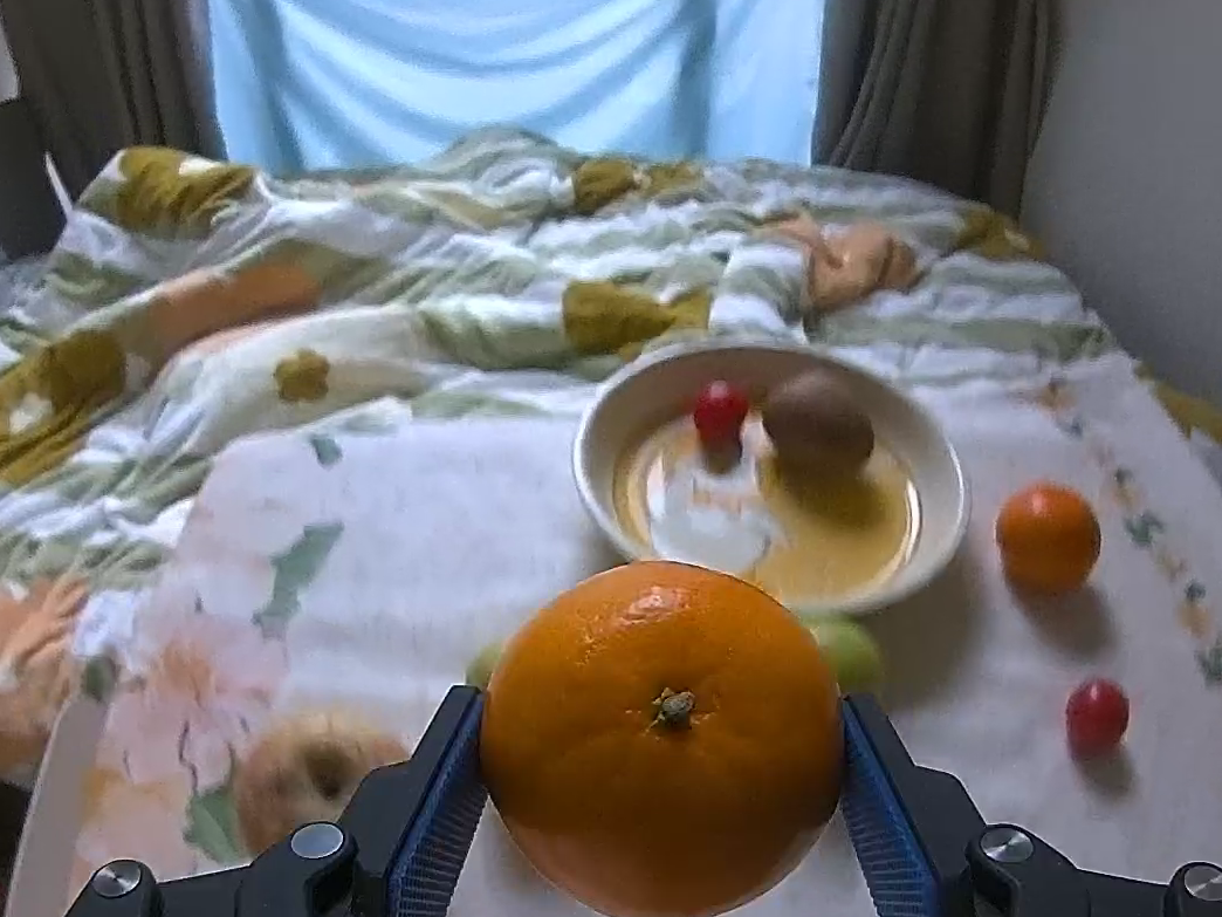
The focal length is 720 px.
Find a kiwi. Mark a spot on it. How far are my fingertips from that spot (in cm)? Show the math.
Where the fingertips would meet: at (664, 707), depth ≈ 13.1 cm
Kiwi: at (816, 428), depth ≈ 36.1 cm
Ahead = object depth - fingertip depth = 36.1 - 13.1 = 23.0 cm
Right of the fingertips ≈ 7.7 cm
Down from the fingertips ≈ -8.1 cm
Distance = sqrt(ahead^2 + right^2 + down^2) = sqrt(23.0^2 + 7.7^2 + (-8.1)^2) = 25.6 cm
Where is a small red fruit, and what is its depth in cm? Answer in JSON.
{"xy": [1095, 709], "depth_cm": 26.6}
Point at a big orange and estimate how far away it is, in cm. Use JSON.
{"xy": [659, 730], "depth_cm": 8.9}
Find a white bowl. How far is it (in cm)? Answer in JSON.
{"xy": [653, 391], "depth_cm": 40.5}
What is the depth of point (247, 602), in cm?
31.5
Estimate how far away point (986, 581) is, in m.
0.344
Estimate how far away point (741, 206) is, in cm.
103.5
